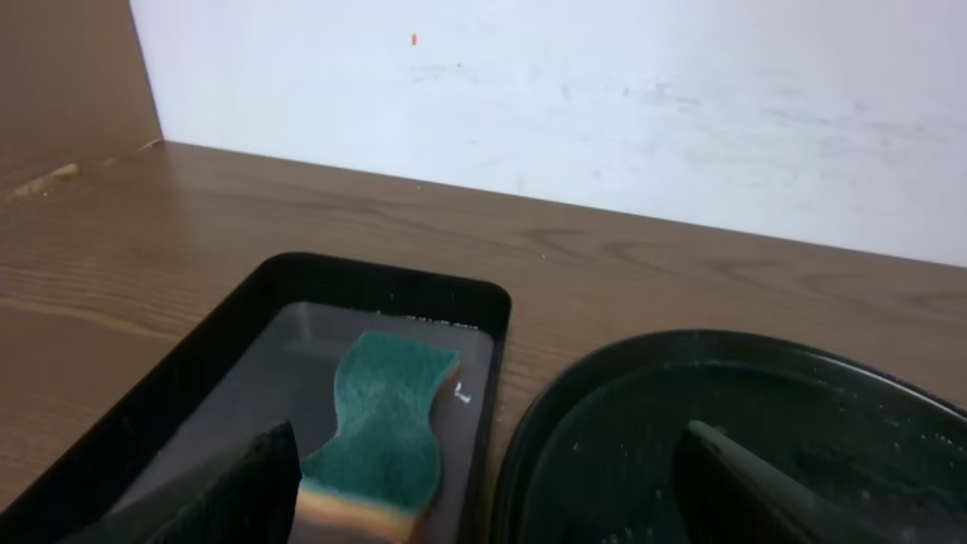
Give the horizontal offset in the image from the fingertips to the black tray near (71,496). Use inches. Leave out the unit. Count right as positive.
-7.4
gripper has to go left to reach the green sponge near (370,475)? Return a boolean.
true
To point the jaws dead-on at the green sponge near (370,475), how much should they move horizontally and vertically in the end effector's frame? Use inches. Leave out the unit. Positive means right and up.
[-2.2, -4.8]
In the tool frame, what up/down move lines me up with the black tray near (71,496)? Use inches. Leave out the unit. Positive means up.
-4.6
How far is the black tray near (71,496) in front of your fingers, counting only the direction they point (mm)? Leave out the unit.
82
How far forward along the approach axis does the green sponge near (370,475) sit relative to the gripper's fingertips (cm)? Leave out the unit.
10.0
